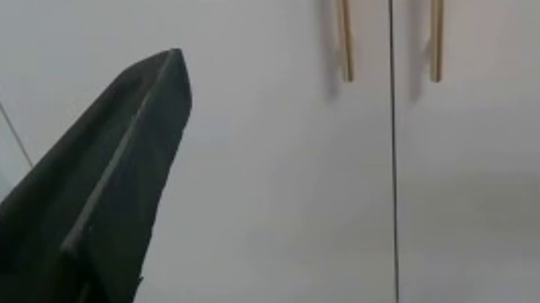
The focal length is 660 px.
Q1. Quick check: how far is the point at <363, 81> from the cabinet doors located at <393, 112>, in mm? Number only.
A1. 51

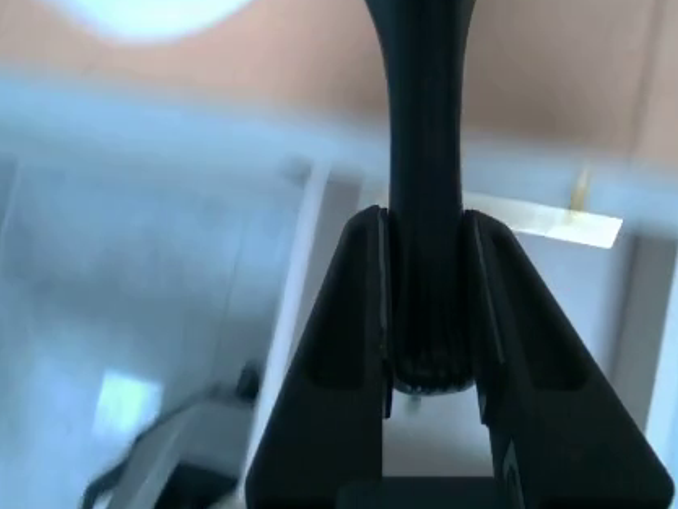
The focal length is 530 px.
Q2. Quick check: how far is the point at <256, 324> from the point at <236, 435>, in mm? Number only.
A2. 336

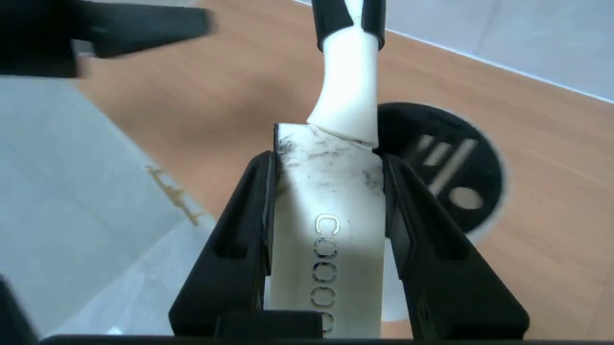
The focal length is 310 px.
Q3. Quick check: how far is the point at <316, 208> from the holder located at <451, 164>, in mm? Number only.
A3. 178

